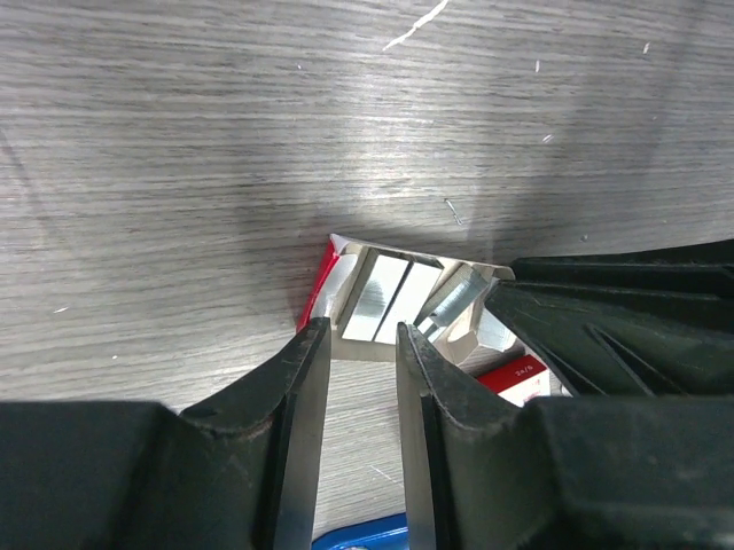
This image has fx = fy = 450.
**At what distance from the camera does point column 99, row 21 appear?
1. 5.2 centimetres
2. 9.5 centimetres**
2

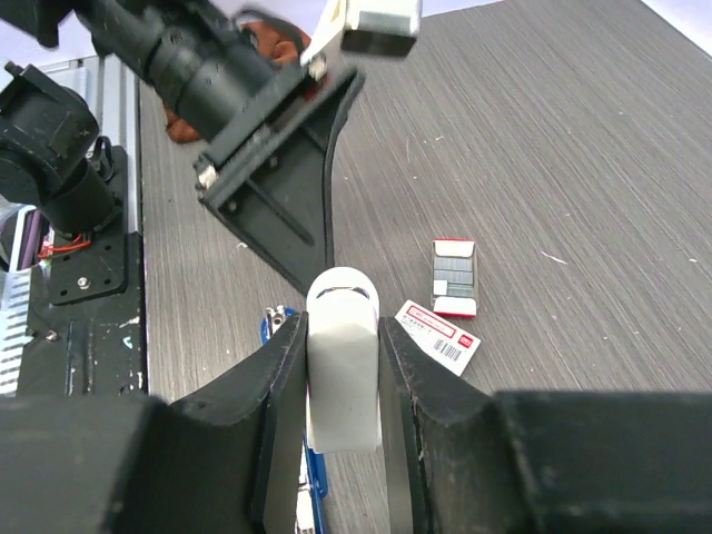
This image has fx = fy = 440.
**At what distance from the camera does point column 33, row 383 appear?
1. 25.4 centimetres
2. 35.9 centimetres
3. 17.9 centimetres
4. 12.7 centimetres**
2

